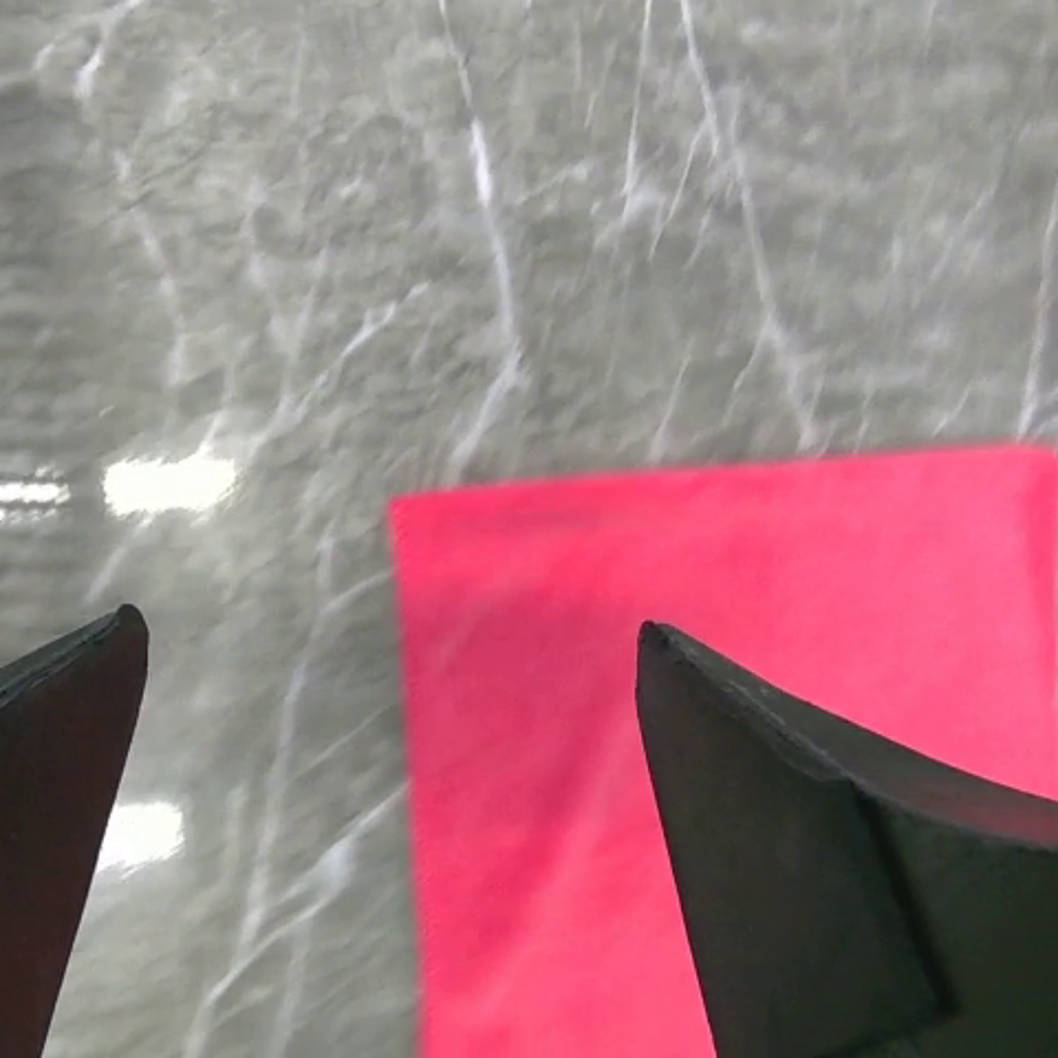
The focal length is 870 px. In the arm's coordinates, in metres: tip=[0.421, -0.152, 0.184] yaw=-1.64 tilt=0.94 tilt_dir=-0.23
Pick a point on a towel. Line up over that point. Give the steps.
Towel: pixel (882, 585)
Spot straight below the gripper: (312, 599)
Gap right in the picture ≈ 0.236 m
Gap up in the picture ≈ 0.005 m
Picture right, in the arm's axes = (cos(yaw), sin(yaw)) = (cos(-1.64), sin(-1.64)) = (-0.069, -0.998)
Picture up, in the arm's axes = (-sin(yaw), cos(yaw)) = (0.998, -0.069)
Move = gap right × picture right + gap up × picture up = 0.236 × (-0.069, -0.998) + 0.005 × (0.998, -0.069) = (-0.011, -0.236) m
Goal = tip + move = (0.421, -0.152) + (-0.011, -0.236) = (0.410, -0.388) m
Distance to move = √((-0.011)² + (-0.236)²) = 0.236 m
Lined up to begin with (within 0.02 m)? 0.236 ≥ 0.02, so no
